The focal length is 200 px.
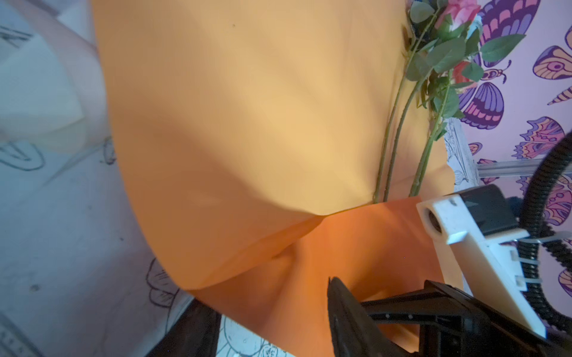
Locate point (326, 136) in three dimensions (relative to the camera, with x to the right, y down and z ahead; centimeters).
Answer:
(4.5, -3.0, 17.3)

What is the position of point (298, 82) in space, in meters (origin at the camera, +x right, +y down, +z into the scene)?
(0.018, -0.067, 0.157)

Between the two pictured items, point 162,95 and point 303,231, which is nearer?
point 162,95

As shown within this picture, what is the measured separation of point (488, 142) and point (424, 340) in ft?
2.529

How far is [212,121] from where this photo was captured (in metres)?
0.111

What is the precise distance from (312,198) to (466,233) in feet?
0.364

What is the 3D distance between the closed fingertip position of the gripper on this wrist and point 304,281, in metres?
0.054

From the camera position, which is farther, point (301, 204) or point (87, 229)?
point (301, 204)

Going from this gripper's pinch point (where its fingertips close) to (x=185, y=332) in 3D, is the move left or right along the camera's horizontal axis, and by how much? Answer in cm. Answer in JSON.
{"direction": "left", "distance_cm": 2.7}

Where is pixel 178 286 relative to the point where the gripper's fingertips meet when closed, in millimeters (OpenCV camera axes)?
(-45, -1, 1)

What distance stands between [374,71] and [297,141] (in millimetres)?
171

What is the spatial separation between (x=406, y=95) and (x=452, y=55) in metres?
0.078

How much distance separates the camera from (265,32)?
14.1 centimetres

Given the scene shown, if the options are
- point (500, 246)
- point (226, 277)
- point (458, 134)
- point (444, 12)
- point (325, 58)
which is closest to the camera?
point (226, 277)

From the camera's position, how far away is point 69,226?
7.6cm

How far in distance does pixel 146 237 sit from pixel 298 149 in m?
0.106

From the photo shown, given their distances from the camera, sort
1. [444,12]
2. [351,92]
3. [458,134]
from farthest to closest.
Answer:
[458,134] → [444,12] → [351,92]

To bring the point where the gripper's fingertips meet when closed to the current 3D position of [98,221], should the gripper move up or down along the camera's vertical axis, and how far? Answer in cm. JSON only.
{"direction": "up", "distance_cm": 3.3}

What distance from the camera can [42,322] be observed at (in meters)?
0.070

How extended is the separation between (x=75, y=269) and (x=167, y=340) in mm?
47

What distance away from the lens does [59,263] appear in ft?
0.240

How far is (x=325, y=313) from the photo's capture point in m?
0.152

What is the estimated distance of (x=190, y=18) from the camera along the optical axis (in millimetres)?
109

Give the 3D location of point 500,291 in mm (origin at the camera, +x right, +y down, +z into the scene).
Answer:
(149, 72, 132)

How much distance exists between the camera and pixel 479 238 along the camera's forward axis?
0.455ft

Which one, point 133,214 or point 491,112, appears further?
point 491,112

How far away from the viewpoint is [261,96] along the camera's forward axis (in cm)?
13.4
